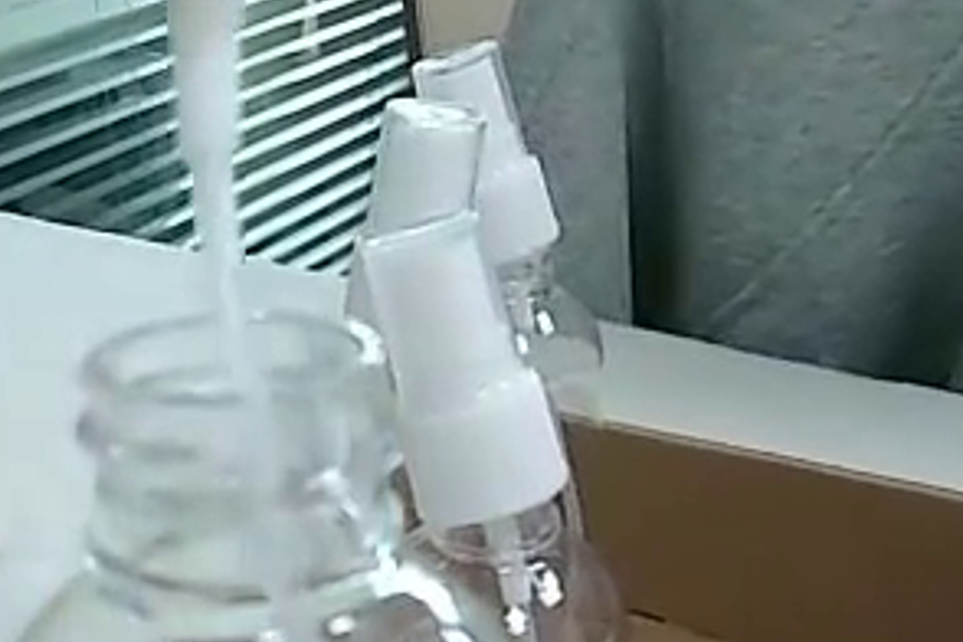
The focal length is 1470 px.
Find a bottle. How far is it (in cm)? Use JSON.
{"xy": [486, 460], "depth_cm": 22.7}
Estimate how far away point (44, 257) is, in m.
0.663
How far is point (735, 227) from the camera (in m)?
0.549
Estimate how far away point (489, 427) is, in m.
0.225
